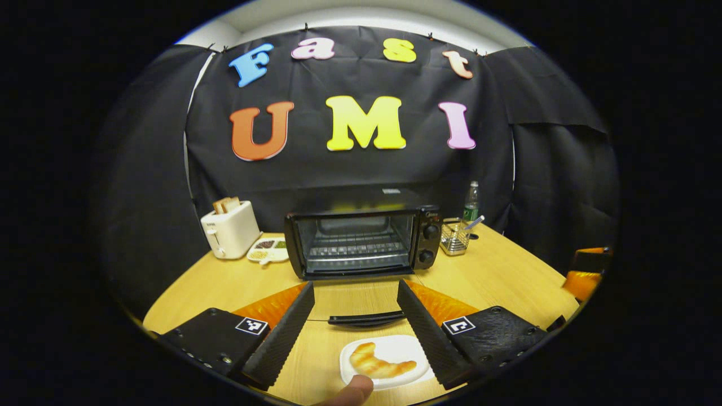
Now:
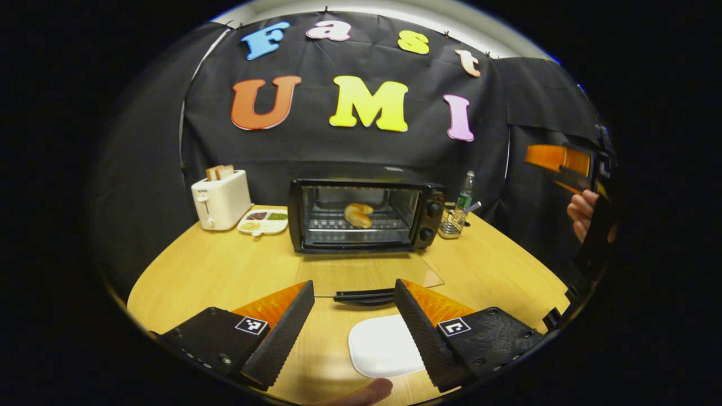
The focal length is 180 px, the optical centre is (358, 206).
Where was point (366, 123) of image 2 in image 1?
[364, 144]
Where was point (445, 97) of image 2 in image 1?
[441, 105]
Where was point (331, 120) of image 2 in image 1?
[329, 145]
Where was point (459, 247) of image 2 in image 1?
[465, 263]
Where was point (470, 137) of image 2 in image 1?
[471, 145]
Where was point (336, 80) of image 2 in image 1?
[328, 102]
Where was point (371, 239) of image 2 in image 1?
[372, 264]
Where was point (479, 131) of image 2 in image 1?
[479, 136]
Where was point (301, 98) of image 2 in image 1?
[296, 125]
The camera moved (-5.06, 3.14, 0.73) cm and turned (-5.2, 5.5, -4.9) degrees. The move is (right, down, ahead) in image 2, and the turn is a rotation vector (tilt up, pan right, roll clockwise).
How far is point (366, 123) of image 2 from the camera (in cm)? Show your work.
Match in image 1: (364, 144)
Lens distortion: too large to triangulate
Estimated depth ≈ 67.4 cm
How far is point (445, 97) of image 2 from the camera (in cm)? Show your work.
Match in image 1: (441, 105)
Lens distortion: too large to triangulate
Estimated depth ≈ 65.0 cm
